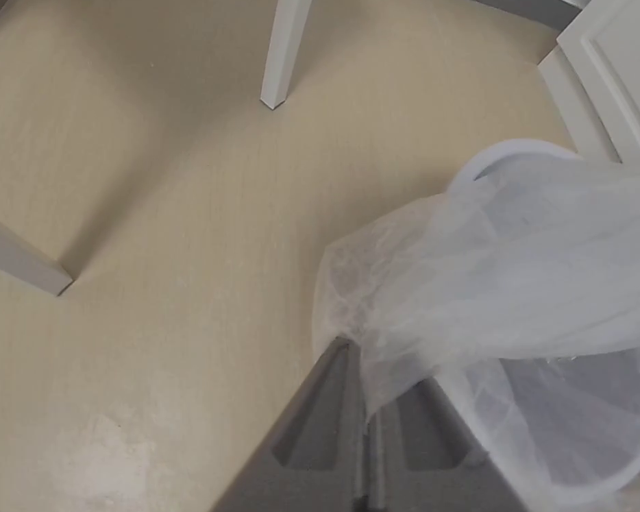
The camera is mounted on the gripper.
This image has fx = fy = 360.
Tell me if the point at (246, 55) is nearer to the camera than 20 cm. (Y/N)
N

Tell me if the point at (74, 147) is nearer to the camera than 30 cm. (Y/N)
N

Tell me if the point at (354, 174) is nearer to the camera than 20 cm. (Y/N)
N

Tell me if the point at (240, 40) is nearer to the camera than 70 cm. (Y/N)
Y

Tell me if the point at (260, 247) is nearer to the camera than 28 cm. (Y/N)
N

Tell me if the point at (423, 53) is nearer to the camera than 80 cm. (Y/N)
Y

